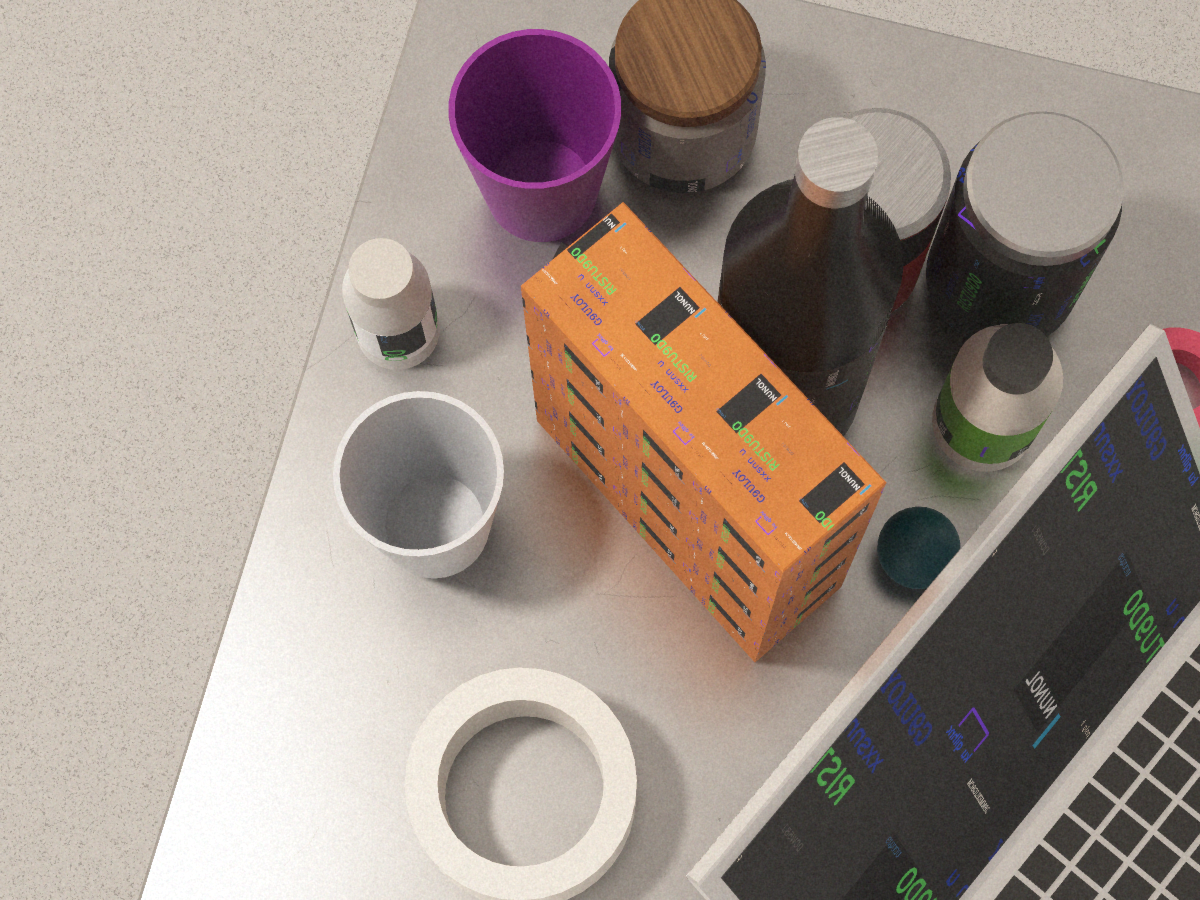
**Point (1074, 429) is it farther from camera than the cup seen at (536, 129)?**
Nope

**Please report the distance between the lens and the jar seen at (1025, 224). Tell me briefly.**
Around 104.7 cm.

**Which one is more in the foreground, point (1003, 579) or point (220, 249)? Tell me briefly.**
Point (1003, 579), it seems.

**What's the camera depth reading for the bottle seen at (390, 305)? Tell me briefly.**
It's roughly 109.3 cm from the lens.

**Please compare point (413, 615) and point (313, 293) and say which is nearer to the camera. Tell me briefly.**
I'd say point (413, 615).

